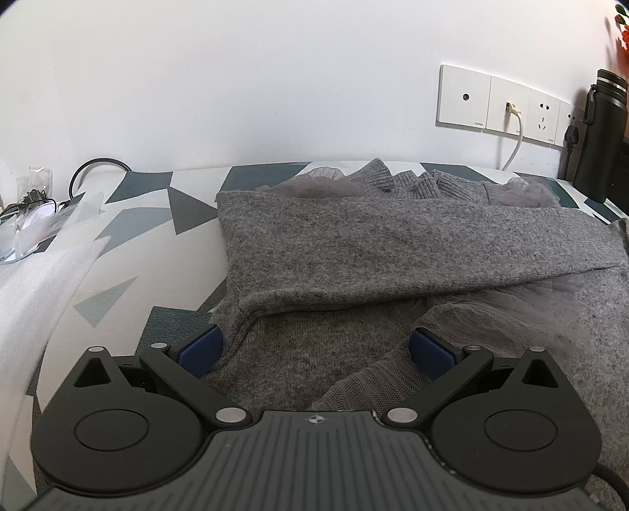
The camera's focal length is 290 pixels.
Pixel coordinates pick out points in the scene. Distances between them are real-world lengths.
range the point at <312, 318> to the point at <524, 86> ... 485 mm
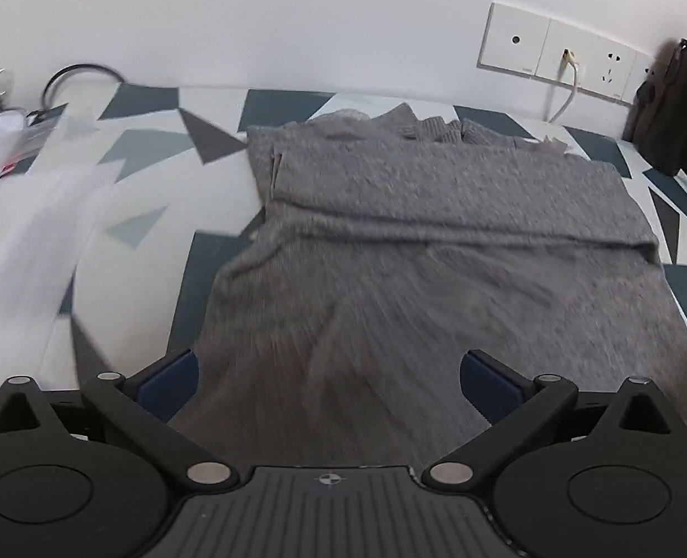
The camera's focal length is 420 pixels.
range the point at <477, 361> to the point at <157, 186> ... 317 mm
